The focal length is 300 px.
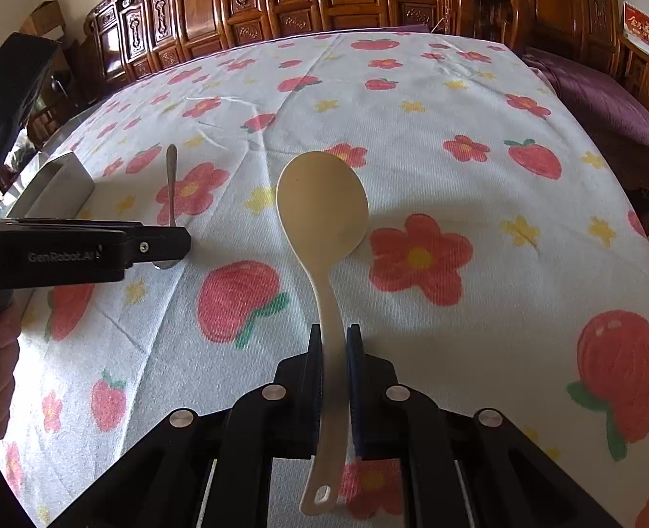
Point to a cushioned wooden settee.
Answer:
(627, 99)

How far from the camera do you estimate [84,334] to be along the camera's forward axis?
0.155 metres

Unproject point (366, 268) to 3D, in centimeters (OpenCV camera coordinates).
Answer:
(2.1, 0.2, 15.0)

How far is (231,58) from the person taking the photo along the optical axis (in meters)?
0.468

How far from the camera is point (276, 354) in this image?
13.2cm

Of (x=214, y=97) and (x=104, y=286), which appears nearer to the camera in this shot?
(x=104, y=286)

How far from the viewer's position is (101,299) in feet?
0.558

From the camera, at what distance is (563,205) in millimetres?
152

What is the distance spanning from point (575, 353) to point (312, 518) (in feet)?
0.462

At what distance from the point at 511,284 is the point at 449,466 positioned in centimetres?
11.1

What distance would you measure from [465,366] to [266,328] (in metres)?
0.094

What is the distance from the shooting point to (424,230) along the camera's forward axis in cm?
15.8

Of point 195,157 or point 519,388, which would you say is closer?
point 519,388

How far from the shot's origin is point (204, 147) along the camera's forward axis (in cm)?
25.4

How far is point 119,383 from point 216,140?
22.5cm

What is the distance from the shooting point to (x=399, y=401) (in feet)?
0.245

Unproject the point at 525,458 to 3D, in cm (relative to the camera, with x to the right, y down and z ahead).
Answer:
(4.7, 4.6, 4.7)

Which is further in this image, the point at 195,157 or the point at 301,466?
the point at 195,157
